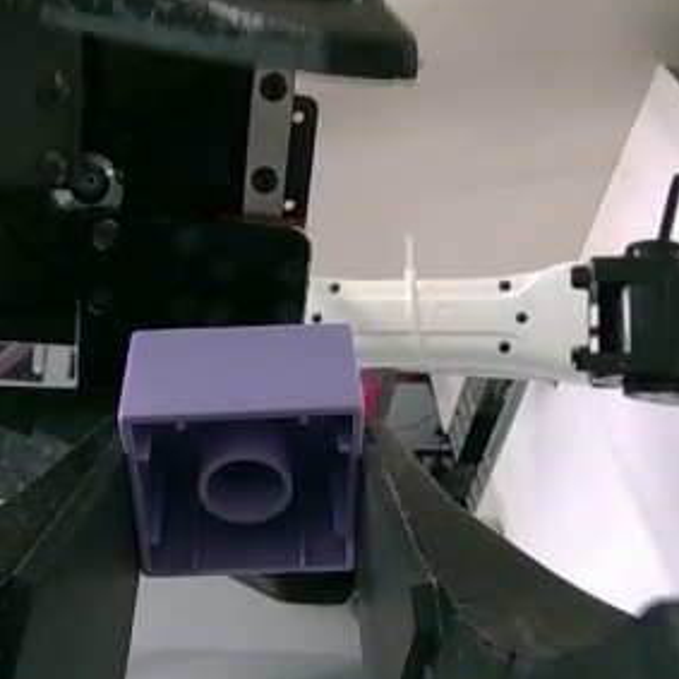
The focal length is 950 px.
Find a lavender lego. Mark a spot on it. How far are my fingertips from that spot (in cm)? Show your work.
Where the fingertips would meet: at (250, 433), depth: about 14.9 cm
Lavender lego: at (243, 416), depth: about 12.3 cm
Forward = object depth - fingertip depth = 12.3 - 14.9 = -2.6 cm
Right of the fingertips: about 0.0 cm
Down from the fingertips: about -0.6 cm
Distance = sqrt(forward^2 + right^2 + down^2) = sqrt((-2.6)^2 + 0.0^2 + (-0.6)^2) = 2.7 cm
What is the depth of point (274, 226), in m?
0.202
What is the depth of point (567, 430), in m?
0.894
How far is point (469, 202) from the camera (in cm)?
84.0
